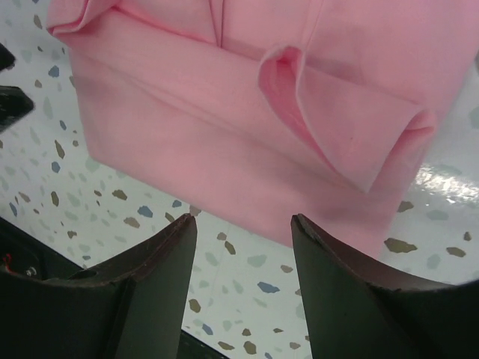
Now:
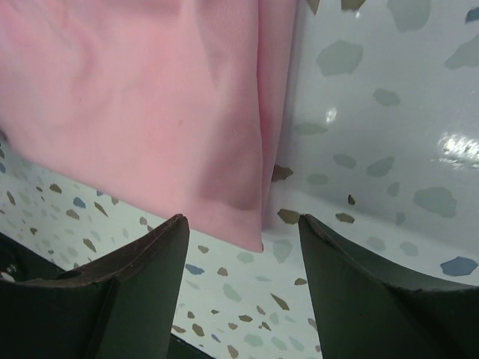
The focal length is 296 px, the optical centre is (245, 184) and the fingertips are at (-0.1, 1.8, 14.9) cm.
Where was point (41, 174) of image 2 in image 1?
[106, 179]
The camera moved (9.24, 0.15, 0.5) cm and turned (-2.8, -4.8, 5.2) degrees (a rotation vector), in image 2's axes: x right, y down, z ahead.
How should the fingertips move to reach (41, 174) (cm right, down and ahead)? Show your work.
In image 1: (106, 179)
Lens distortion: small
Corrected for the turn = (106, 179) rotated by (2.8, 4.8, -5.2) degrees = (135, 176)
Parallax in x = 135 - 41 = 94 px
Pixels from centre = 135 - 245 = -110 px
Depth = (focal length * move right - pixels from centre * move ahead) / parallax = (296 * 9.24 - (-110) * 0.5) / 94 = (2735.04 - (-55)) / 94 = 2790.04 / 94 = 29.7 cm
Right of the camera: about -20.8 cm
Down from the camera: about -1.0 cm
Offset = (right, down, depth) - fingertips = (-20.8, -1.0, 29.7) - (-0.1, 1.8, 14.9) = (-20.7, -2.8, 14.8) cm
Between the fingers? no
